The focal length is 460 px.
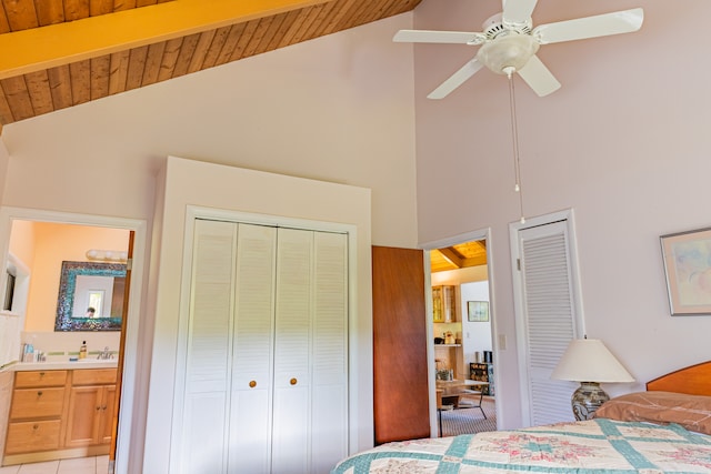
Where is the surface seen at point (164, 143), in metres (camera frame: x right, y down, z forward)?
(-1.52, -0.74, 3.65)

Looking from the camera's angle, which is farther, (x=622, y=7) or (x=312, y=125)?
(x=312, y=125)

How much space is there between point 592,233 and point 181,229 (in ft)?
9.17

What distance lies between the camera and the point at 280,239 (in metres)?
3.61

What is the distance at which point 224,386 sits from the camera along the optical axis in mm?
3213

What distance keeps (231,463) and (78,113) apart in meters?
2.76

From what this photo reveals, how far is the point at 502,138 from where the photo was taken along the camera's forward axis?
12.6ft

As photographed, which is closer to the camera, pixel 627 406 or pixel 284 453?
pixel 627 406

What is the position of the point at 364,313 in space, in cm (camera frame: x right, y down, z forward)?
(8, 66, 392)

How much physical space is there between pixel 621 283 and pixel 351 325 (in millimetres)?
1991

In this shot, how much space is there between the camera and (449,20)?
14.9ft

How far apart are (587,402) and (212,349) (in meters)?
2.42

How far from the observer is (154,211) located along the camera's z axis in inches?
139

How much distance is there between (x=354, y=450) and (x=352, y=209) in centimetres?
197

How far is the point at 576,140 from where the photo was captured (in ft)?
10.5

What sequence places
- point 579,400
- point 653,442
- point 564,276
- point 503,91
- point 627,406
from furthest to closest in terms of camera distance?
point 503,91 > point 564,276 > point 579,400 > point 627,406 > point 653,442

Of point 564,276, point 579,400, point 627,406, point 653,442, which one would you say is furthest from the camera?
point 564,276

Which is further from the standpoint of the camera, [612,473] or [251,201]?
[251,201]

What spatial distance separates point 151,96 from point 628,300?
3.71 meters

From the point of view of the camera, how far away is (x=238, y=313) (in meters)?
3.35

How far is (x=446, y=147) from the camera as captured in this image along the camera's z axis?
447 centimetres

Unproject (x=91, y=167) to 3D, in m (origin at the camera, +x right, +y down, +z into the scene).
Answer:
(-1.96, -0.52, 3.40)

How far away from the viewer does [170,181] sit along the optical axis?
3.23 m
